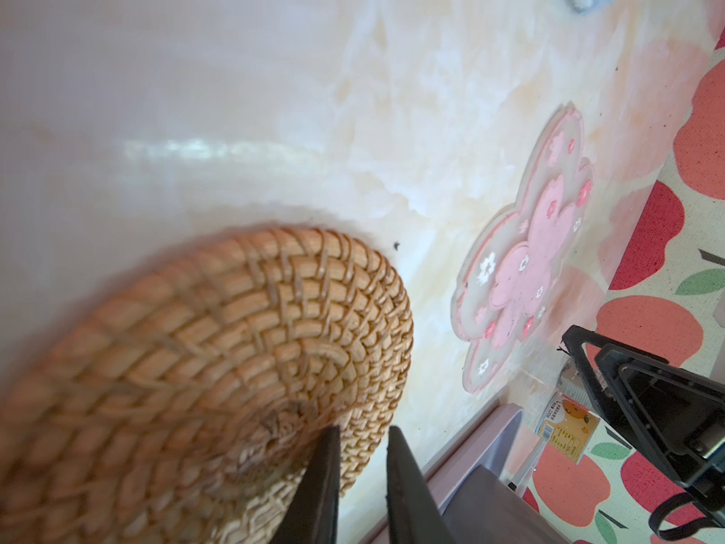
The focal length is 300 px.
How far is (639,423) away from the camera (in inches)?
7.96

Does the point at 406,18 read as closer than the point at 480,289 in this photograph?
Yes

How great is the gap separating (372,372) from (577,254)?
0.245 meters

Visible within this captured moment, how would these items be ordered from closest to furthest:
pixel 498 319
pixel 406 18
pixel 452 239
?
pixel 406 18 < pixel 452 239 < pixel 498 319

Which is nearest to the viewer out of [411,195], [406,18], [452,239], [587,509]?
[406,18]

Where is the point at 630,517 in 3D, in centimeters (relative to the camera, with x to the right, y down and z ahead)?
(51.8, 44.4, 59.7)

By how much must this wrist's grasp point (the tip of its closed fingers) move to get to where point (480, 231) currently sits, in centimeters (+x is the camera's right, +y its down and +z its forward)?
(5.0, -6.5, 3.2)

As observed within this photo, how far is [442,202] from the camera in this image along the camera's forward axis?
0.102m

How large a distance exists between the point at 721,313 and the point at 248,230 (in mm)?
673

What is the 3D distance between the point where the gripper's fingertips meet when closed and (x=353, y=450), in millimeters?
19

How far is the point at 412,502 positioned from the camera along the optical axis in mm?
64

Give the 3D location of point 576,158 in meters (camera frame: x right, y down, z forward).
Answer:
(0.119, -0.059, 0.168)

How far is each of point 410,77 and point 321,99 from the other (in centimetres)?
2.7

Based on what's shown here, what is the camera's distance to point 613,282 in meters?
0.531

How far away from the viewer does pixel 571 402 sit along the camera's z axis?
48.8cm

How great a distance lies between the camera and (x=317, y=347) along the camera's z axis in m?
0.078

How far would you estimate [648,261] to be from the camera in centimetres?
49.2

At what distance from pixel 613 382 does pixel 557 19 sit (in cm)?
21.1

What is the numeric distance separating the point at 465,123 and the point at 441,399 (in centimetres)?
13.1

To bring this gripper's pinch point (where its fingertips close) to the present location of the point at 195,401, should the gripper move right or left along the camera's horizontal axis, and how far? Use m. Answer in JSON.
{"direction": "left", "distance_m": 0.032}

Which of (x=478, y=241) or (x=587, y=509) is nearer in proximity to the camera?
(x=478, y=241)

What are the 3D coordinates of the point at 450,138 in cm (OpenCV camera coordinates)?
(2.7, -3.9, 9.3)

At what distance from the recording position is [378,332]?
0.094m

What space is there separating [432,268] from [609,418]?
258 mm

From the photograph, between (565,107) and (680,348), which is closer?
(565,107)

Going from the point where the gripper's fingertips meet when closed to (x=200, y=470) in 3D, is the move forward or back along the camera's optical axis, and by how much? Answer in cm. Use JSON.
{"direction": "back", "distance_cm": 2.8}

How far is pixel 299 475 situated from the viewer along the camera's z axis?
9.2 cm
